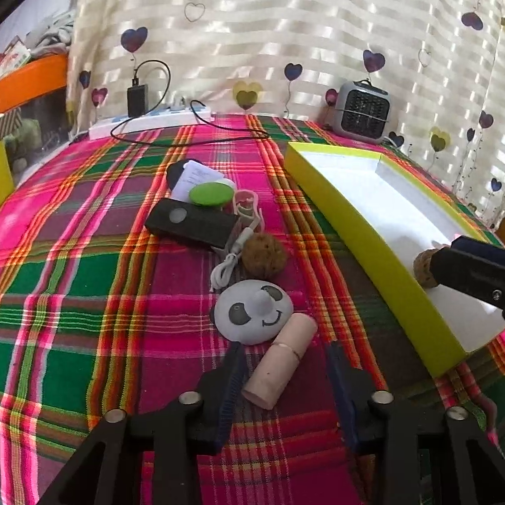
<question>Which vertical direction in the frame gets the green-lidded jar at column 210, row 193 over to the panda-face disc at column 254, row 311?</question>
<answer>down</answer>
<question>Which side of the image would the yellow-rimmed white tray at column 373, row 245 move toward on its way to the pink clip at column 246, row 207, the left or the right?</question>
<answer>left</answer>
<question>one word, left or right: which side of the yellow-rimmed white tray at column 373, row 245 is the panda-face disc at column 254, row 311 on in the picture?</question>
<answer>left</answer>
<question>which way does the green-lidded jar at column 210, row 193 need to move to get to the yellow-rimmed white tray at column 373, row 245? left or right?</question>
<answer>right</answer>
<question>Hey, can you tell me if the pink cylinder at column 280, row 361 is wider than 1.2 inches?</question>
<answer>no</answer>
<question>depth check: moving the pink cylinder at column 280, row 361 to the yellow-rimmed white tray at column 373, row 245, does it go closer to the camera or farther from it?</question>
<answer>farther</answer>
<question>Which horizontal direction in the frame leads the pink cylinder at column 280, row 361 to the black box at column 188, row 223?</question>
<answer>left</answer>
<question>Relative to the camera, is the green-lidded jar at column 210, row 193 closer or farther than the pink cylinder at column 280, row 361?</question>
<answer>farther</answer>
